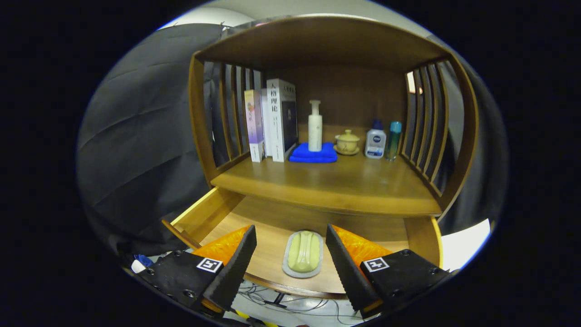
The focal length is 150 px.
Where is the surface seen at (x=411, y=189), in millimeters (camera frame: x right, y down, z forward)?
(262, 51, 250)

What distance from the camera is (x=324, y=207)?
0.786ft

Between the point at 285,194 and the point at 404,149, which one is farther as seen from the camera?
the point at 404,149

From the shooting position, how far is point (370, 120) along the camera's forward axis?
44.9 centimetres

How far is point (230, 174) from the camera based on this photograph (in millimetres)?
366

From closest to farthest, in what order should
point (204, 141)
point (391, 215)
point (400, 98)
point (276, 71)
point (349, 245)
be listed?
point (349, 245), point (391, 215), point (204, 141), point (400, 98), point (276, 71)

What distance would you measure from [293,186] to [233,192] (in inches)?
7.71

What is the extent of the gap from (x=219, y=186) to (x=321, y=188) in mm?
232

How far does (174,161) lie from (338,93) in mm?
930

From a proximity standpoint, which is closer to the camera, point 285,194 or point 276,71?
point 285,194

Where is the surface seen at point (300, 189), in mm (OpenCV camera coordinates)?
(13, 44, 293)

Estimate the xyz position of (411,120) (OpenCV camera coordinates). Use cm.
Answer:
(39.2, -18.8, 35.5)

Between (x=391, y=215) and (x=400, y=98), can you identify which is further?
(x=400, y=98)

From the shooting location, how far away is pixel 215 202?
1.081ft

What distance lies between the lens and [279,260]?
0.788 ft

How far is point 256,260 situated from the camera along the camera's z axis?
23.9 cm

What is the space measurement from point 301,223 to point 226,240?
0.861 feet

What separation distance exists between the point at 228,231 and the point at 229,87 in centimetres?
45.7

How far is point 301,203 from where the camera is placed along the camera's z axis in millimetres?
252

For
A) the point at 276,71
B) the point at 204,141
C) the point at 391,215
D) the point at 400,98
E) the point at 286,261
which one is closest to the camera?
the point at 391,215

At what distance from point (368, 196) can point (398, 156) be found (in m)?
0.314

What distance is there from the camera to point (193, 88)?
217 mm

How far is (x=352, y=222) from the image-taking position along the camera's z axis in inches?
12.77
